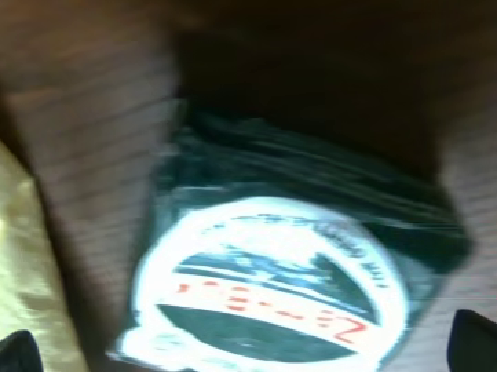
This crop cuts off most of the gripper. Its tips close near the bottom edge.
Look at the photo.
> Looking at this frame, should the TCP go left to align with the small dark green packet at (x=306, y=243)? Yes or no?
No
